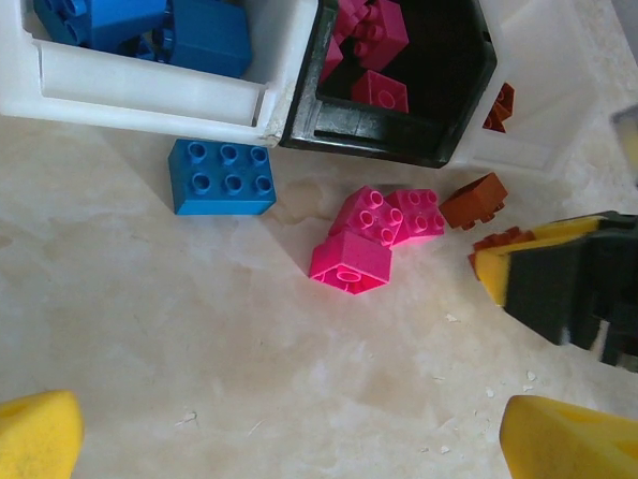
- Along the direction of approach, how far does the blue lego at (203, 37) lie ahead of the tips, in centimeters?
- Roughly 16.0 centimeters ahead of the tips.
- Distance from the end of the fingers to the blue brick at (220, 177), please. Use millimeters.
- It measures 136 millimeters.
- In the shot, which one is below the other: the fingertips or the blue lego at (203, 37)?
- In the shot, the fingertips are below the blue lego at (203, 37).
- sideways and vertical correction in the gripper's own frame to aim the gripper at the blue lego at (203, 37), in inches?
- You'd move 1.7 inches to the left and 3.2 inches up.
